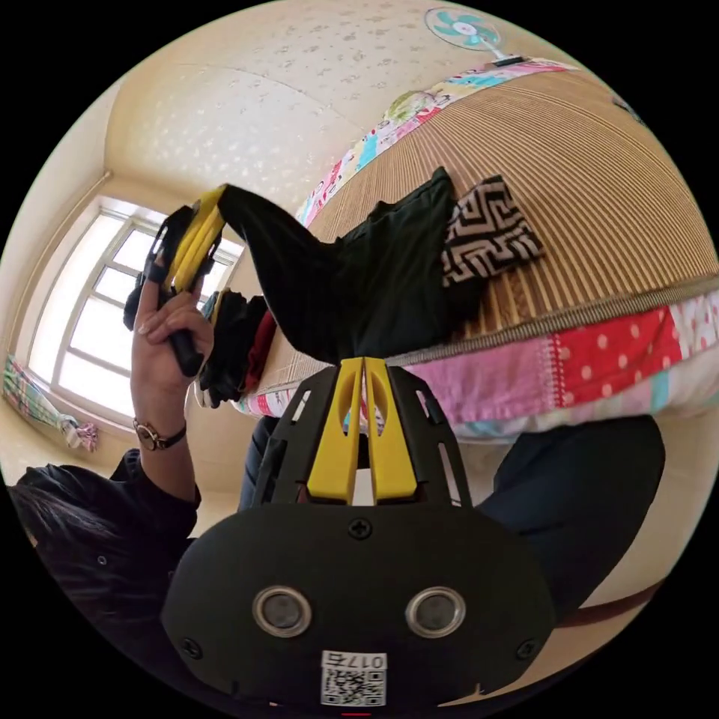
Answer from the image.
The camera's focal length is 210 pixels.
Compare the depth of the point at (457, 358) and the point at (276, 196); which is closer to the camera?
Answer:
the point at (457, 358)
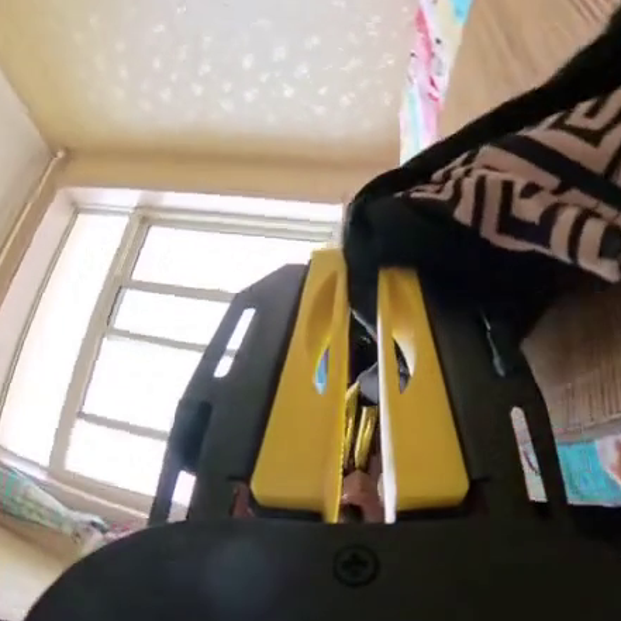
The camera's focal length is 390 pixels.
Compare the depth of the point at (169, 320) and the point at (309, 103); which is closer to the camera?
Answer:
the point at (309, 103)
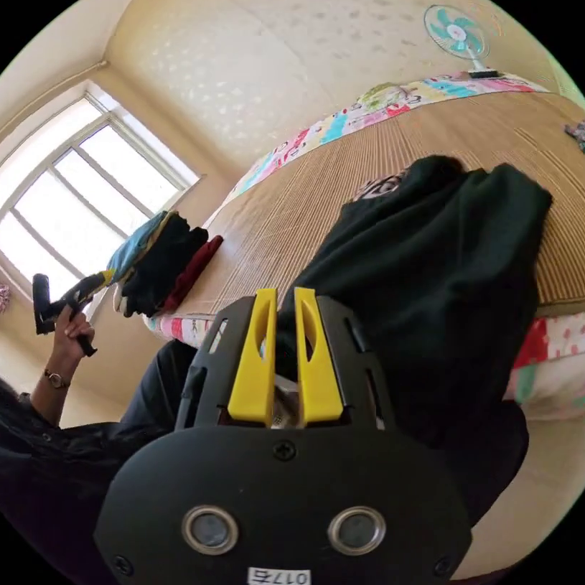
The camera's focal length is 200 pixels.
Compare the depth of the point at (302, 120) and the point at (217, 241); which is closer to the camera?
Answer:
the point at (217, 241)
